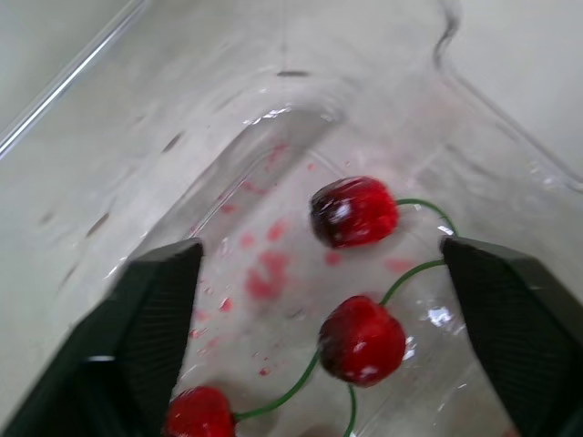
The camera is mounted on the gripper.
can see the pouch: no
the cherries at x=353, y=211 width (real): 3.2 cm
